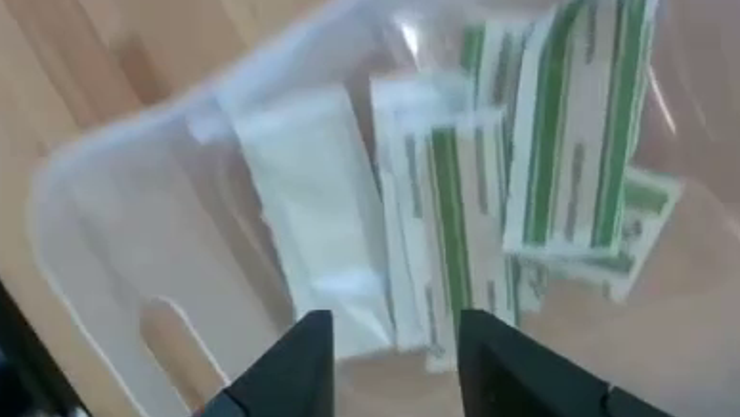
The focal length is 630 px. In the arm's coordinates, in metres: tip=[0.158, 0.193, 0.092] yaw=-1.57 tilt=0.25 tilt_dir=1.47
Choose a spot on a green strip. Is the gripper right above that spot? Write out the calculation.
Green strip: at (444, 161)
Spot straight below the gripper: (457, 206)
Error right in the picture ≈ -0.005 m
Error up in the picture ≈ 0.014 m
Picture right, in the arm's axes = (cos(yaw), sin(yaw)) = (cos(-1.57), sin(-1.57)) = (0.001, -1.000)
Picture up, in the arm's axes = (-sin(yaw), cos(yaw)) = (1.000, 0.001)
Move = error right × picture right + error up × picture up = -0.005 × (0.001, -1.000) + 0.014 × (1.000, 0.001) = (0.014, 0.005) m
Goal = tip + move = (0.158, 0.193) + (0.014, 0.005) = (0.172, 0.198) m
Length of the move = √(0.014² + 0.005²) = 0.015 m
Lined up (within 0.02 m)? 0.015 < 0.02, so yes
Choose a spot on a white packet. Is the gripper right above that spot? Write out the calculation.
White packet: at (304, 153)
Spot straight below the gripper: (457, 206)
Error right in the picture ≈ -0.050 m
Error up in the picture ≈ 0.012 m
Picture right, in the arm's axes = (cos(yaw), sin(yaw)) = (cos(-1.57), sin(-1.57)) = (0.001, -1.000)
Picture up, in the arm's axes = (-sin(yaw), cos(yaw)) = (1.000, 0.001)
Move = error right × picture right + error up × picture up = -0.050 × (0.001, -1.000) + 0.012 × (1.000, 0.001) = (0.012, 0.050) m
Goal = tip + move = (0.158, 0.193) + (0.012, 0.050) = (0.170, 0.243) m
Length of the move = √(0.012² + 0.050²) = 0.051 m
Lined up (within 0.02 m)? 0.051 ≥ 0.02, so no
